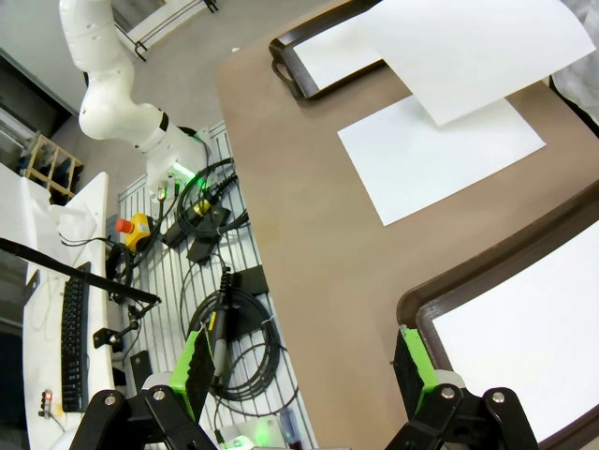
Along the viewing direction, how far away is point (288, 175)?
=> 59.8cm
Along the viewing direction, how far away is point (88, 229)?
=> 96.8cm
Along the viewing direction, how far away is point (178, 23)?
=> 348.5cm
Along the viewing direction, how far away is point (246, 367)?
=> 64.3cm
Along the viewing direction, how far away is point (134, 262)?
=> 87.2cm
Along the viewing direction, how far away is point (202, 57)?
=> 277.9cm
